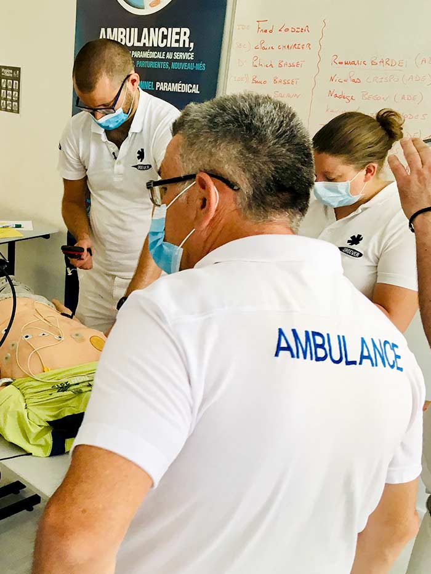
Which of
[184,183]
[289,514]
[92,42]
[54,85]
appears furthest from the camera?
[54,85]

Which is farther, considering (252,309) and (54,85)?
(54,85)

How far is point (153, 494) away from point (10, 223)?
3.26 metres

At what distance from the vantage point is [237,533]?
74cm

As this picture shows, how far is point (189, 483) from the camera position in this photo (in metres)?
0.71

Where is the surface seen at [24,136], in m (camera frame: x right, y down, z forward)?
(-1.38, -1.08, 3.87)

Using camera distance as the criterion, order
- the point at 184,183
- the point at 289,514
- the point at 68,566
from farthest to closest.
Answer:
the point at 184,183 → the point at 289,514 → the point at 68,566

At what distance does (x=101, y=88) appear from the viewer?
211 cm

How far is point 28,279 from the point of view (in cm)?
416

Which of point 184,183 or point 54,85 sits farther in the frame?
point 54,85

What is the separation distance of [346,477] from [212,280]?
1.12ft

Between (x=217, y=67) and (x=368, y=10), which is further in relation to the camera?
(x=217, y=67)

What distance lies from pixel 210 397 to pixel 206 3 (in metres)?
2.63

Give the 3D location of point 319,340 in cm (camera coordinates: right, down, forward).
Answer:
(14, 7, 72)

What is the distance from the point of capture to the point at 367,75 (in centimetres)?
231

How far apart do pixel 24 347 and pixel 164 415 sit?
1.25 meters

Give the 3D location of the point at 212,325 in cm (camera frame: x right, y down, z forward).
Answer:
(0, 5, 68)

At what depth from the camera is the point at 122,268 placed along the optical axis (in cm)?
258

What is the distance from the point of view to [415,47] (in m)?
2.17

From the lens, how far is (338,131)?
177cm

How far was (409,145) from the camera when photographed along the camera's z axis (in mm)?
1279

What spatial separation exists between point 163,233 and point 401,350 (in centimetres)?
56

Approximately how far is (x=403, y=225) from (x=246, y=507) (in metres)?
1.26
